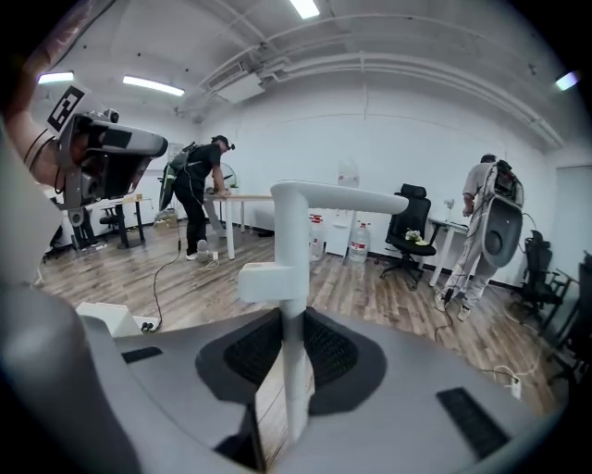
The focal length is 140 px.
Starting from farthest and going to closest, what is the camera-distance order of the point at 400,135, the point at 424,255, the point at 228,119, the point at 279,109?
the point at 228,119
the point at 279,109
the point at 400,135
the point at 424,255

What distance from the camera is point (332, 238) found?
6.284ft

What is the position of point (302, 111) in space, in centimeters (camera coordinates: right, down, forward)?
(11.5, -216.5, 186.4)

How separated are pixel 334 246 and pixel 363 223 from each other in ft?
1.670

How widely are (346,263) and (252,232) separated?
185.9cm

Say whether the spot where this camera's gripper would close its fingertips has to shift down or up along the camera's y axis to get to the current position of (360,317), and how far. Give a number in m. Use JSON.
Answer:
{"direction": "down", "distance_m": 0.497}

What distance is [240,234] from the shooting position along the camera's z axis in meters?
2.540

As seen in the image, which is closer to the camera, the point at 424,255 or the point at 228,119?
the point at 424,255

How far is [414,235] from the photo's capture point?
136.1cm

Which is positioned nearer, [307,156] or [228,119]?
[307,156]

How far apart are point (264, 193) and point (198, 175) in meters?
1.418

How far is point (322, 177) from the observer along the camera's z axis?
200.4 cm

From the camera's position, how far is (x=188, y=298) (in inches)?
34.14

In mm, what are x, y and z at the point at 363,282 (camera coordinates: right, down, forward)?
(695, 432, 1299)

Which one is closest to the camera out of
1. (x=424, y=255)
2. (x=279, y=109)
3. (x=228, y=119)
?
(x=424, y=255)

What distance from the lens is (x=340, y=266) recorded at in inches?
64.36

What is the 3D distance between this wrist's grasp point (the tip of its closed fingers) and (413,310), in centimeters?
137.0

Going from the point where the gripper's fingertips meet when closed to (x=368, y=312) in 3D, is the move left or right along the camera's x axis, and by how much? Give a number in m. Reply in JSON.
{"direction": "right", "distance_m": 0.559}

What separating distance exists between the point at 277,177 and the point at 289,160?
0.356m

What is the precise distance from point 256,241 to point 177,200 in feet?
9.773

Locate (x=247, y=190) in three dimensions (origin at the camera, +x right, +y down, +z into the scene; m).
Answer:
(-0.976, -1.019, 2.687)

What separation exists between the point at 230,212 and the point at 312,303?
1197 mm

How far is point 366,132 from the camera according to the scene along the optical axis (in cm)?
156.8

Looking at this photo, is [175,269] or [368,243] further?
[368,243]

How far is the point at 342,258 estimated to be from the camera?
185.1 cm

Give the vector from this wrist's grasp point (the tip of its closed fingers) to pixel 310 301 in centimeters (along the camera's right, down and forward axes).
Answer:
(12.3, 41.8, 91.4)

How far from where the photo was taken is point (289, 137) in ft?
6.793
